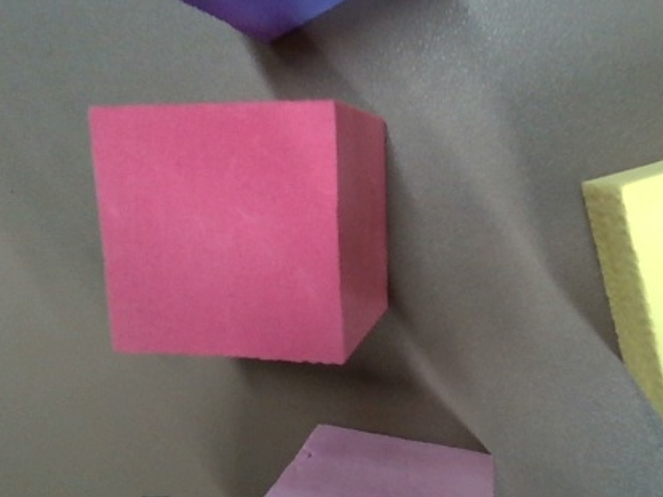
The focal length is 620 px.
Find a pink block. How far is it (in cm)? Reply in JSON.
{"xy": [245, 206], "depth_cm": 14.0}
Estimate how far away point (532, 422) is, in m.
0.20
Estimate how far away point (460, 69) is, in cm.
18.4
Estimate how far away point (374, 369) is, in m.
0.21
